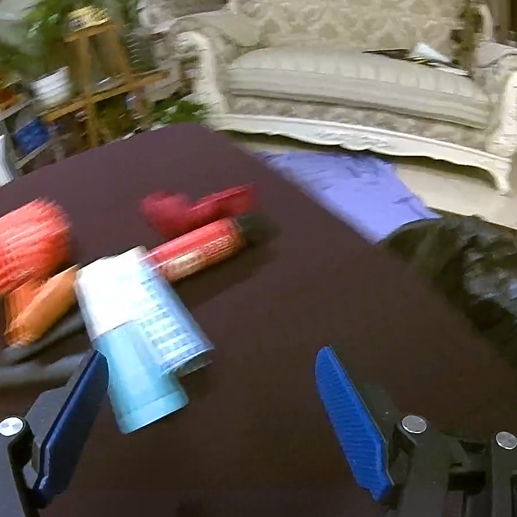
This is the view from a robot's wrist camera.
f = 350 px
If the orange wrapper at (x=35, y=311) is towed to the right on screen, is it being pulled toward the red tube at (x=200, y=248)? Format: JSON Answer: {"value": "yes"}
Is the x-value of the black stick at (x=17, y=377) larger than that of the red tube at (x=200, y=248) in the image? Format: JSON Answer: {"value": "no"}
Moving sideways at a steady speed, the orange wrapper at (x=35, y=311) would exit the picture slowest by heading which way, right or left? Format: JSON Answer: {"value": "right"}
